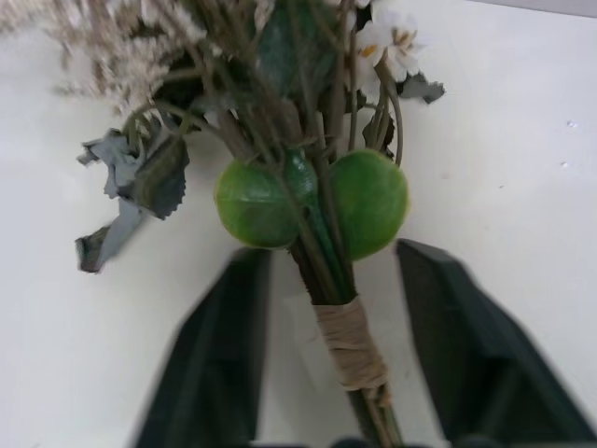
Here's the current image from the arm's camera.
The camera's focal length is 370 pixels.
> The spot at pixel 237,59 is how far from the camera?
Approx. 9.0cm.
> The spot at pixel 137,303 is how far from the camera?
Approx. 11.7cm.
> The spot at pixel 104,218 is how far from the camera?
Approx. 12.0cm.
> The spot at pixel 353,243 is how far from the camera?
Approx. 10.0cm.
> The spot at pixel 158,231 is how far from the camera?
Approx. 12.2cm.
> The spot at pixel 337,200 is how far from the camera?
Approx. 9.7cm.
